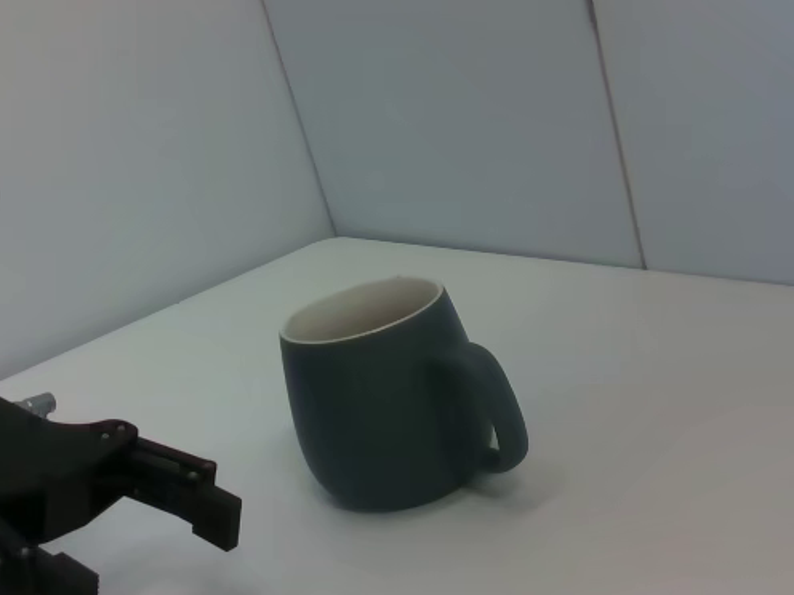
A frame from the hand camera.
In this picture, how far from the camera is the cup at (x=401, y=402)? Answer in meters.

0.429 m

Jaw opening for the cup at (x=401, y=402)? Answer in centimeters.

10.1 cm

